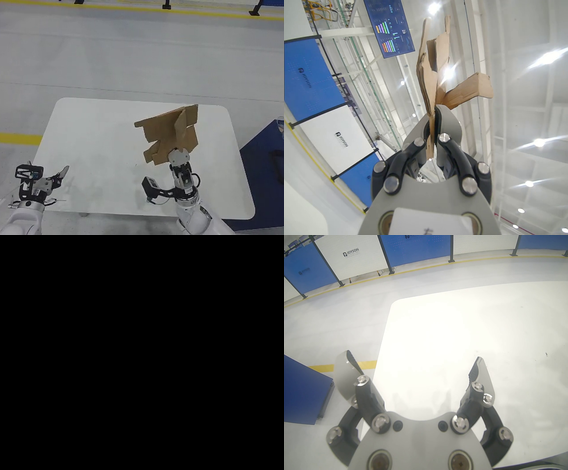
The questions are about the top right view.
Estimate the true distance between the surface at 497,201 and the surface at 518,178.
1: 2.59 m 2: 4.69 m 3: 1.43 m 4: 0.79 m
1: 2.59 m

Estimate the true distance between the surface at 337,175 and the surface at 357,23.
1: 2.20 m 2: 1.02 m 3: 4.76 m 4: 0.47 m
3: 4.76 m

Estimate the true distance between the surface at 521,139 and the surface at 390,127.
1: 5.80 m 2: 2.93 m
1: 5.80 m

